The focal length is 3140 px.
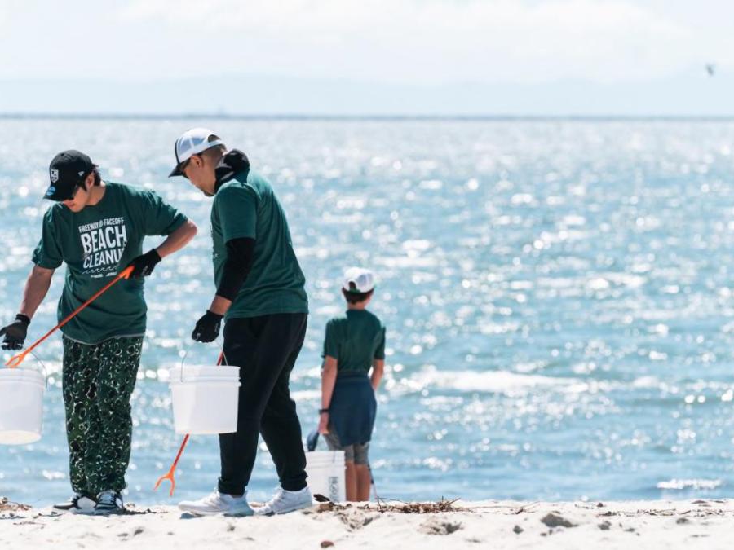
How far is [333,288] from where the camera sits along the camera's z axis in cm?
6278

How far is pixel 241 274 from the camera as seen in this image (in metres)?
13.9

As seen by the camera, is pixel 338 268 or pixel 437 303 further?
pixel 338 268

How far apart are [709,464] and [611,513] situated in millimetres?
16564

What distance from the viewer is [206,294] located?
196 ft

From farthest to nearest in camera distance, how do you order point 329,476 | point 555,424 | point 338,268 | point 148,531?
1. point 338,268
2. point 555,424
3. point 329,476
4. point 148,531

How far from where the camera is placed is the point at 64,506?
50.7ft

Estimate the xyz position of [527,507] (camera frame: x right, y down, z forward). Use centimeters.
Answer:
(82, 119, 1607)

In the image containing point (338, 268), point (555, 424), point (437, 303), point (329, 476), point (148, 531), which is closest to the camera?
point (148, 531)

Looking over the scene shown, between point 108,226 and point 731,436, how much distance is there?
2019 centimetres

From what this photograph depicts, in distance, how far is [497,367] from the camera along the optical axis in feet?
144

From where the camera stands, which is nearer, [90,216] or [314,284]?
[90,216]

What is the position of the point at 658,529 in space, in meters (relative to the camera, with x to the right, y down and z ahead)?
(1.31, 1.14, 14.10)

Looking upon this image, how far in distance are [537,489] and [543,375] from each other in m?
13.3

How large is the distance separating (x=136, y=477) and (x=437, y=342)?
18.4 metres

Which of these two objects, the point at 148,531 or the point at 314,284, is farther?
the point at 314,284

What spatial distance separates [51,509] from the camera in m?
15.6

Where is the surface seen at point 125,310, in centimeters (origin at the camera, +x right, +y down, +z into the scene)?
(-115, 17, 1491)

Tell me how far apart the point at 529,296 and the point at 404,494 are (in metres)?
32.5

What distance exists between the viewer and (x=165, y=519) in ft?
47.7

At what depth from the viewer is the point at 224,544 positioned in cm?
1357

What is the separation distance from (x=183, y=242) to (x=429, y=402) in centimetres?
2372

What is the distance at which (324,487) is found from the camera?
17.7 metres
